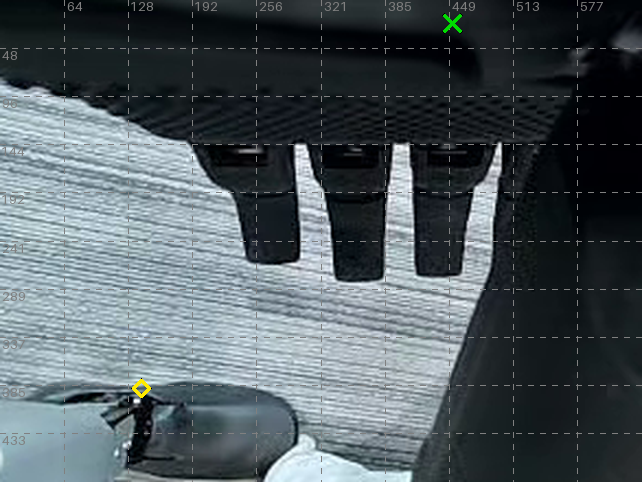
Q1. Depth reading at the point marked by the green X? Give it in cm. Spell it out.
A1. six centimetres

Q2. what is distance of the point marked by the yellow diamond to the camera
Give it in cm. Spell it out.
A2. sixty-one centimetres

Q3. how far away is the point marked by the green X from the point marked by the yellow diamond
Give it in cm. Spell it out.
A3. fifty-nine centimetres

